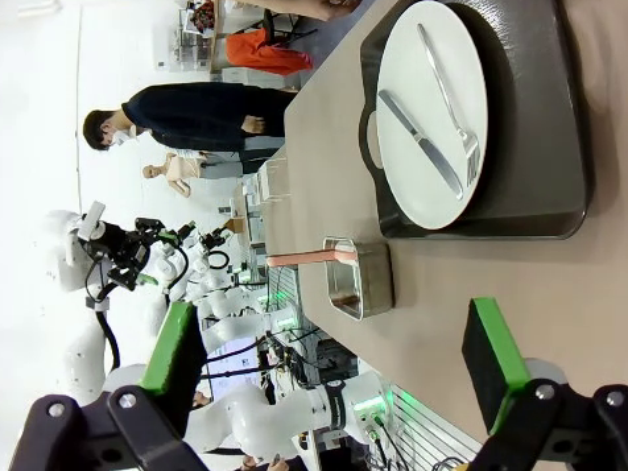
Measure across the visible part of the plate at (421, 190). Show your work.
True size ≈ 25.6 cm
Opposite edges: (432, 0), (432, 228)
Size in pixels = 228 − 0 = 228 px
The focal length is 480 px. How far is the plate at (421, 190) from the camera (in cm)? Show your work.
Depth = focal length × true size ÷ size in pixels = 480 × 25.6 ÷ 228 = 53.9 cm
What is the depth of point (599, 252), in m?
0.33
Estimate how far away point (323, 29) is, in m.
3.77
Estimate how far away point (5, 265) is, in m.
3.59
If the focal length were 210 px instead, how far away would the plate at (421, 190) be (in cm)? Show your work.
Depth = focal length × true size ÷ size in pixels = 210 × 25.6 ÷ 228 = 23.6 cm
